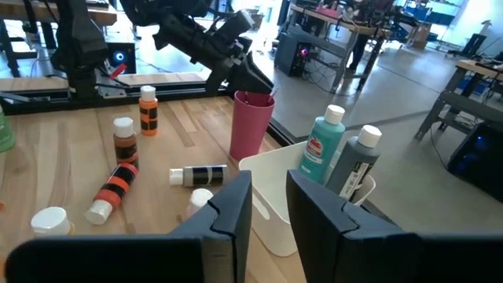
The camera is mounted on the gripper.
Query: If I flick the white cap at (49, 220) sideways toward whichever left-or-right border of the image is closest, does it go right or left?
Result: left
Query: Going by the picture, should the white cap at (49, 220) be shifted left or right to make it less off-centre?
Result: right
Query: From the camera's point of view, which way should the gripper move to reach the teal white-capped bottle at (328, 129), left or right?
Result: right
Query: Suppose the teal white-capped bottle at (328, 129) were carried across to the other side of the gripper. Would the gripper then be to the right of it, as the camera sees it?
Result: yes
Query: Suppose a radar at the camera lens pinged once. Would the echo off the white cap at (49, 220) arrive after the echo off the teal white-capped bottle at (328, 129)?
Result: no
